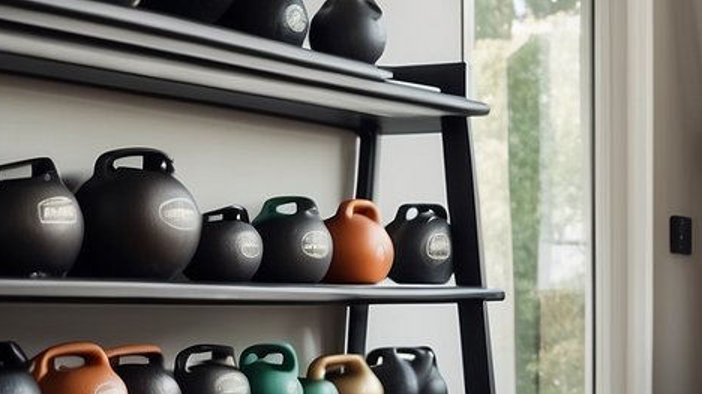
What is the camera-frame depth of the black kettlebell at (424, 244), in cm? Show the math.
Edges: (420, 203), (420, 285)
Real size across the view ≈ 18.1 cm
Size in pixels = 285 - 203 = 82 px
Focal length ≈ 1700 px
Depth = focal length * real size / size in pixels = 1700 * 18.1 / 82 = 375.2 cm
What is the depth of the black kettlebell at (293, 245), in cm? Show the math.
Edges: (292, 196), (292, 284)
Real size across the view ≈ 17.6 cm
Size in pixels = 284 - 196 = 88 px
Depth = focal length * real size / size in pixels = 1700 * 17.6 / 88 = 340.0 cm
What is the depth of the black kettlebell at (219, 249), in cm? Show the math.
Edges: (226, 206), (226, 284)
Real size across the view ≈ 14.9 cm
Size in pixels = 284 - 206 = 78 px
Depth = focal length * real size / size in pixels = 1700 * 14.9 / 78 = 324.7 cm
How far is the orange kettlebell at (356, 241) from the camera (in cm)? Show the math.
Edges: (360, 198), (360, 285)
Real size across the view ≈ 18.1 cm
Size in pixels = 285 - 198 = 87 px
Depth = focal length * real size / size in pixels = 1700 * 18.1 / 87 = 353.7 cm
